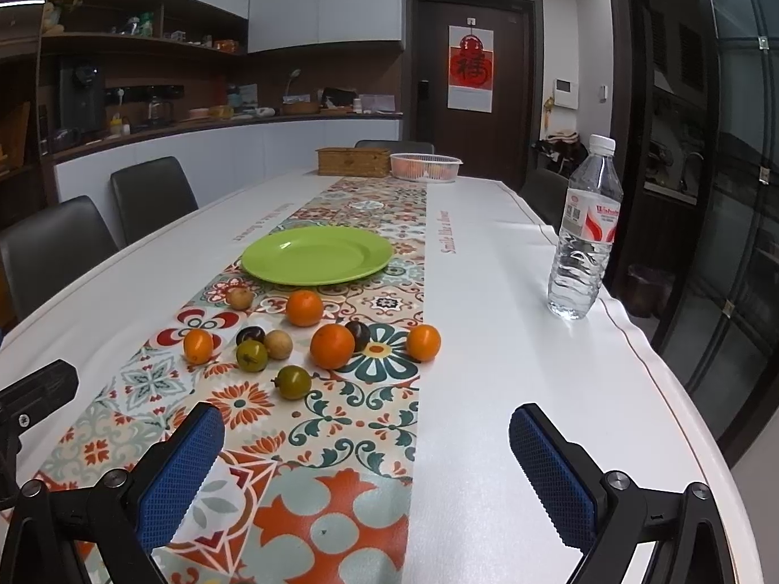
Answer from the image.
Of the plastic bottle and the white plastic basket, the camera is closer to the plastic bottle.
The segment joining the woven box at 335,161 and the plastic bottle at 595,191 has a length of forty inches.
Relative to the camera, the big orange at 332,346 sits at a depth of eleven inches.
